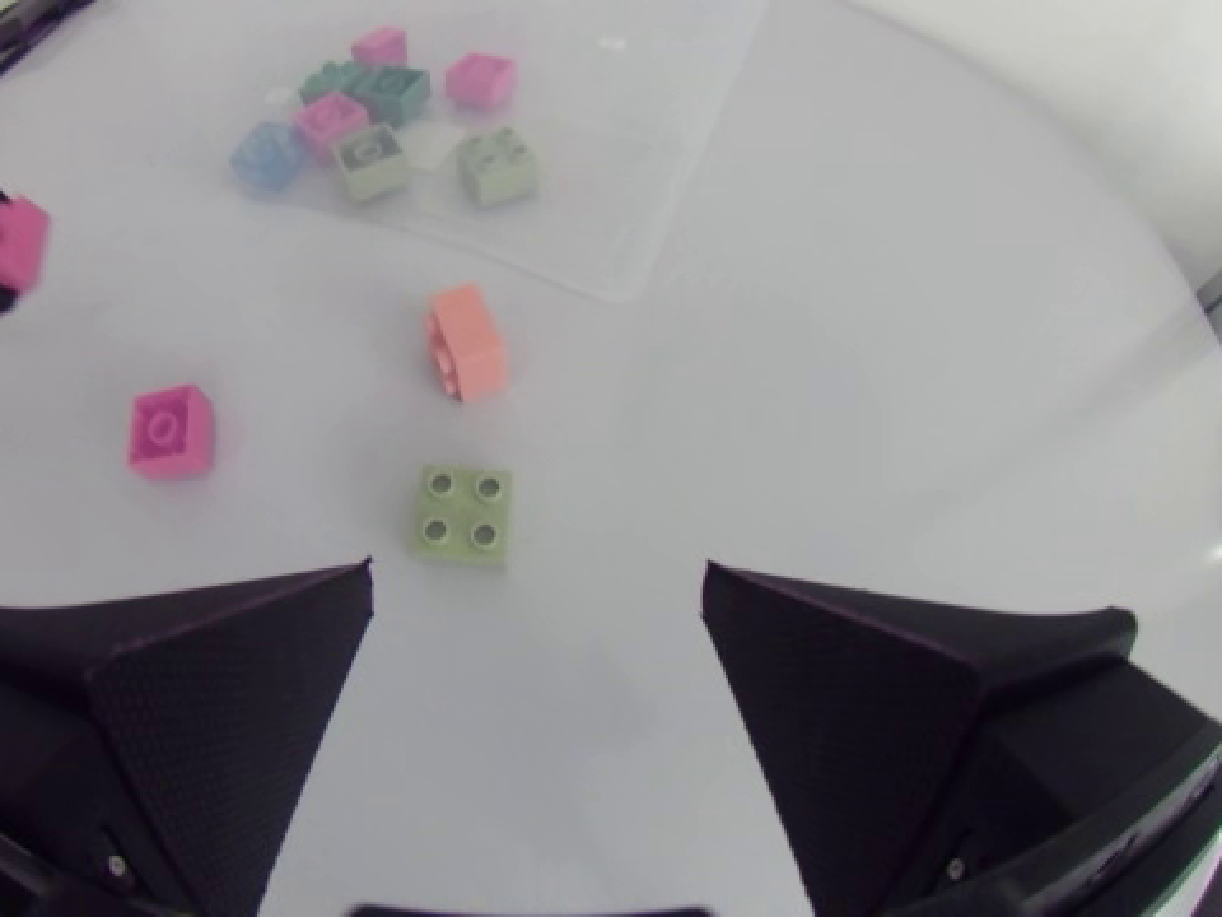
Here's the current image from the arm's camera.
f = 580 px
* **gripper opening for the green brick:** 3.0 cm
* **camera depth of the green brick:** 18.8 cm
